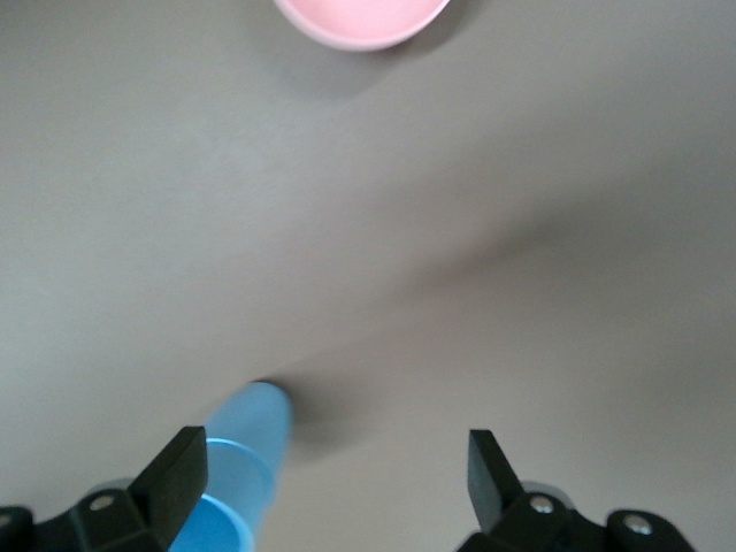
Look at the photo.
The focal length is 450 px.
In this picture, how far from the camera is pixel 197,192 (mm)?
381 mm.

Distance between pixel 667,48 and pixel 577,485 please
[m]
0.396 m.

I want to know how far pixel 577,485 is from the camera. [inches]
17.4 in.

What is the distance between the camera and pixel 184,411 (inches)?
17.7 in.

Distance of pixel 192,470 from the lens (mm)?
139 mm.

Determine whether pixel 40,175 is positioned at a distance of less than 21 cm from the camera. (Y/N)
N.

